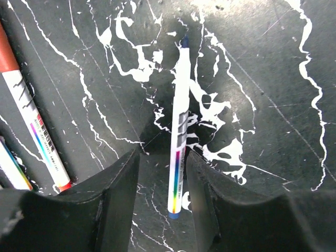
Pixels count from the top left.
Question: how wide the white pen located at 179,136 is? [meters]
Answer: About 0.010 m across.

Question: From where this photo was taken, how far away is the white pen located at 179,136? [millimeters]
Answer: I'd estimate 136 mm.

